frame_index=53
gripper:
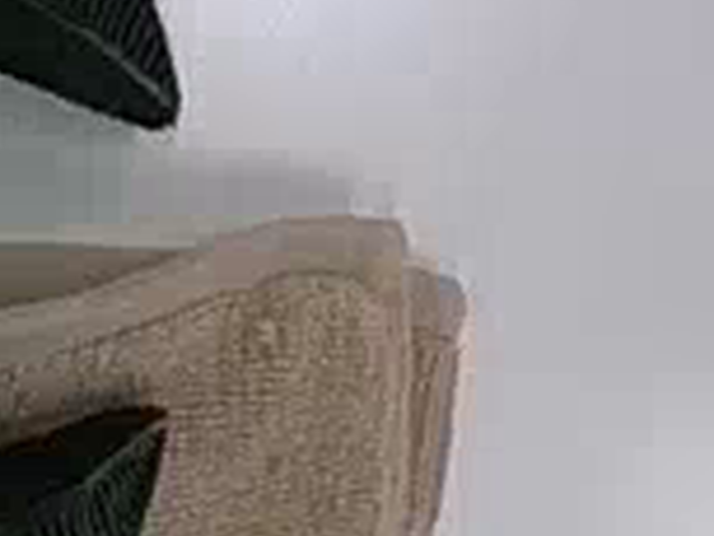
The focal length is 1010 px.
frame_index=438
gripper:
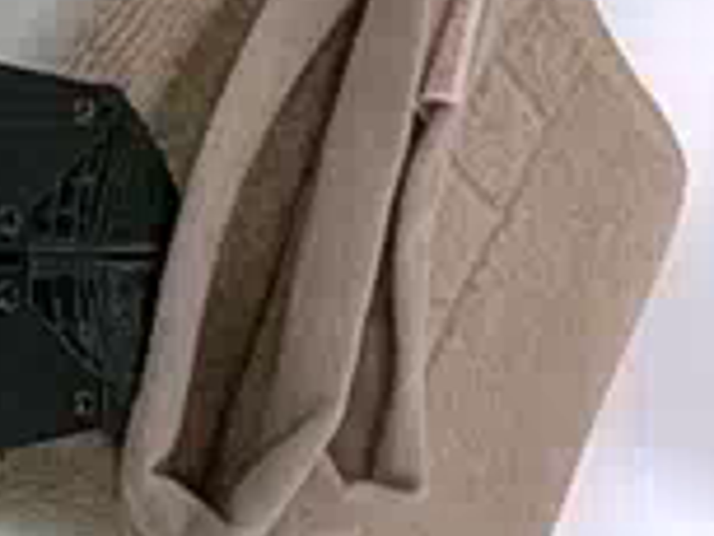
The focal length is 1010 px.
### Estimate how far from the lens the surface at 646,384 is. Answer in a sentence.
I'd say 46cm.

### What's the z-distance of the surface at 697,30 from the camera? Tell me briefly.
Close to 41cm.

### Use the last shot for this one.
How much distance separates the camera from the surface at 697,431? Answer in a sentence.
The camera is 52cm from the surface at 697,431.

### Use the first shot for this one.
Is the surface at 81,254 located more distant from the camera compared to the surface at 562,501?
No.

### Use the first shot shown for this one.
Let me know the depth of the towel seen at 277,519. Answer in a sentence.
The towel seen at 277,519 sits about 22cm away.

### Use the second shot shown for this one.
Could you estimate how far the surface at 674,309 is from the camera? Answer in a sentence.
It's about 46cm away.

